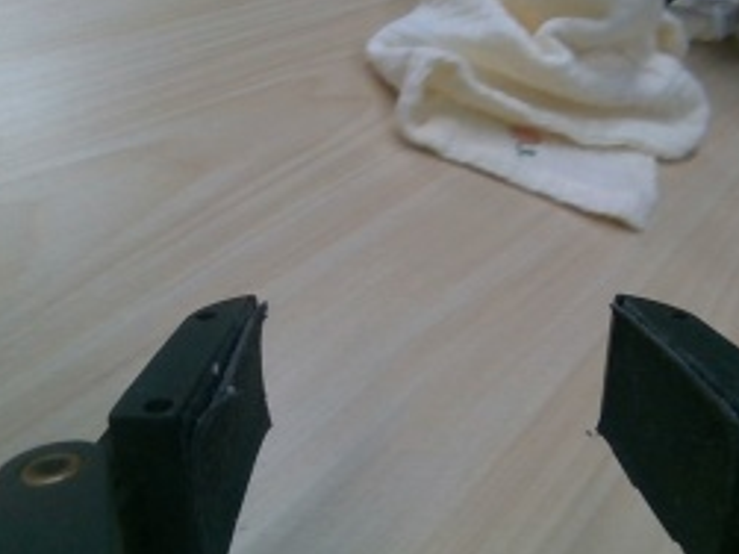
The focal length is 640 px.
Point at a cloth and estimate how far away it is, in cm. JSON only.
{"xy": [552, 72], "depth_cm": 27.0}
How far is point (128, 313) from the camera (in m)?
0.18
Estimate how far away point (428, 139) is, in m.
0.25
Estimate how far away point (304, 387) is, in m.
0.18
